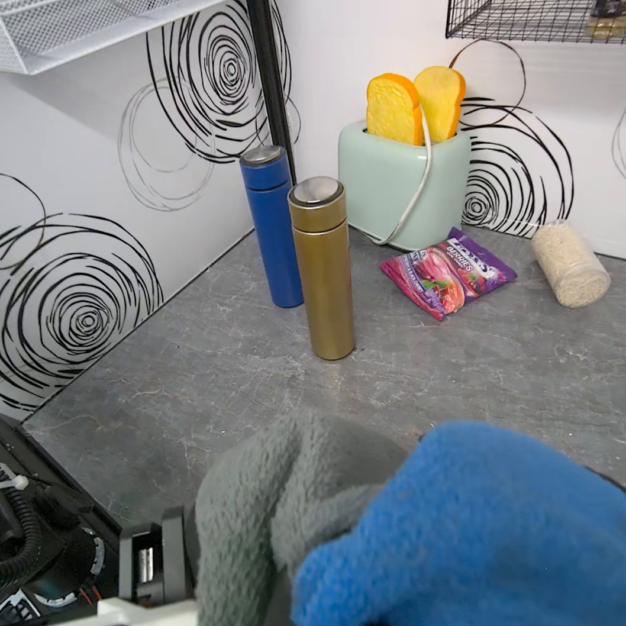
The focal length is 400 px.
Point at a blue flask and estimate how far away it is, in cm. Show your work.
Pixel: (265, 166)
Edge pixels: (260, 146), (292, 306)
Size in the image = √((292 - 260)² + (306 - 146)²) = 163 px
Actual size ≈ 22.4 cm
Distance from the camera = focal length × actual size / size in the image = 400 × 22.4 / 163 = 55.0 cm
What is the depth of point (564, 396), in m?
0.483
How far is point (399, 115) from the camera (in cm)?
59.5
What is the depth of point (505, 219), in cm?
73.5
